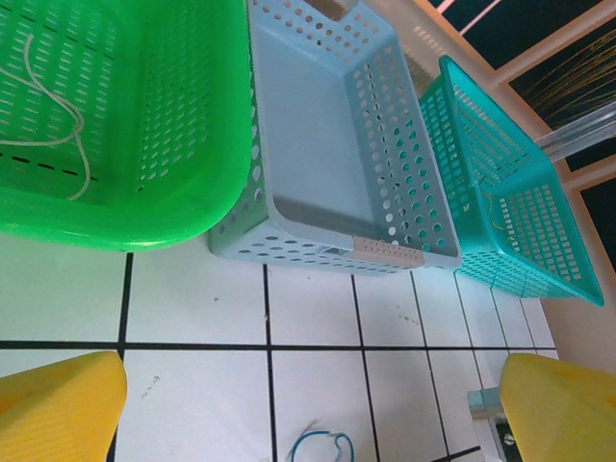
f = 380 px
The separation between the fingertips and the green basket located at [155, 71] measures 24 cm.
